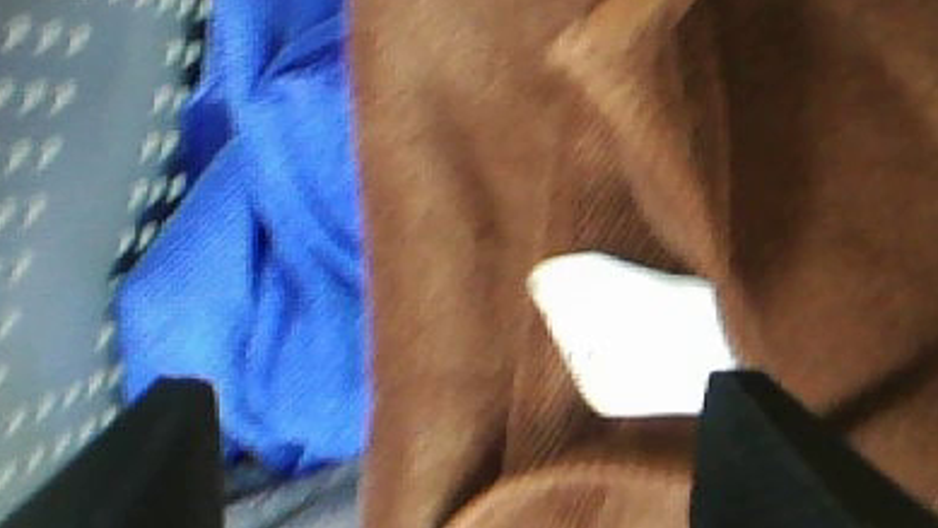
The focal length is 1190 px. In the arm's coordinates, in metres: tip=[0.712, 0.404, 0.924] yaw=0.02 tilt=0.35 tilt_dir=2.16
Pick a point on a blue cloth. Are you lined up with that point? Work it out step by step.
Blue cloth: at (264, 223)
Going straight down, the gripper lands at: (530, 313)
Error right in the image ~ -0.062 m
Error up in the image ~ 0.006 m
Image right, in the arm's axes = (cos(yaw), sin(yaw)) = (cos(0.02), sin(0.02)) = (1.000, 0.020)
Image up, in the arm's axes = (-sin(yaw), cos(yaw)) = (-0.020, 1.000)
Move = error right * image right + error up * image up = -0.062 * (1.000, 0.020) + 0.006 * (-0.020, 1.000) = (-0.062, 0.005) m
Goal = tip + move = (0.712, 0.404) + (-0.062, 0.005) = (0.650, 0.409) m
Distance to move = sqrt((-0.062)**2 + 0.005**2) = 0.062 m
Lined up (within 0.02 m)? 0.062 >= 0.02, so no
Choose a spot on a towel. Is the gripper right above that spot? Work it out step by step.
Towel: at (652, 32)
Going straight down, the gripper lands at: (530, 313)
Error right in the image ~ 0.019 m
Error up in the image ~ 0.045 m
Image right, in the arm's axes = (cos(yaw), sin(yaw)) = (cos(0.02), sin(0.02)) = (1.000, 0.020)
Image up, in the arm's axes = (-sin(yaw), cos(yaw)) = (-0.020, 1.000)
Move = error right * image right + error up * image up = 0.019 * (1.000, 0.020) + 0.045 * (-0.020, 1.000) = (0.018, 0.045) m
Goal = tip + move = (0.712, 0.404) + (0.018, 0.045) = (0.730, 0.449) m
Distance to move = sqrt(0.018**2 + 0.045**2) = 0.048 m
Lined up (within 0.02 m)? 0.048 >= 0.02, so no
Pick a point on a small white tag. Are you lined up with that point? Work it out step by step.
Small white tag: at (630, 331)
Going straight down, the gripper lands at: (530, 313)
Error right in the image ~ 0.016 m
Error up in the image ~ 0.000 m
Image right, in the arm's axes = (cos(yaw), sin(yaw)) = (cos(0.02), sin(0.02)) = (1.000, 0.020)
Image up, in the arm's axes = (-sin(yaw), cos(yaw)) = (-0.020, 1.000)
Move = error right * image right + error up * image up = 0.016 * (1.000, 0.020) + 0.000 * (-0.020, 1.000) = (0.016, 0.000) m
Goal = tip + move = (0.712, 0.404) + (0.016, 0.000) = (0.728, 0.404) m
Distance to move = sqrt(0.016**2 + 0.000**2) = 0.016 m
Lined up (within 0.02 m)? 0.016 < 0.02, so yes
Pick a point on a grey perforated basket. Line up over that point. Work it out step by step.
Grey perforated basket: at (95, 32)
Going straight down, the gripper lands at: (530, 313)
Error right in the image ~ -0.080 m
Error up in the image ~ 0.045 m
Image right, in the arm's axes = (cos(yaw), sin(yaw)) = (cos(0.02), sin(0.02)) = (1.000, 0.020)
Image up, in the arm's axes = (-sin(yaw), cos(yaw)) = (-0.020, 1.000)
Move = error right * image right + error up * image up = -0.080 * (1.000, 0.020) + 0.045 * (-0.020, 1.000) = (-0.081, 0.043) m
Goal = tip + move = (0.712, 0.404) + (-0.081, 0.043) = (0.631, 0.447) m
Distance to move = sqrt((-0.081)**2 + 0.043**2) = 0.092 m
Lined up before the move (within 0.02 m)? 0.092 >= 0.02, so no
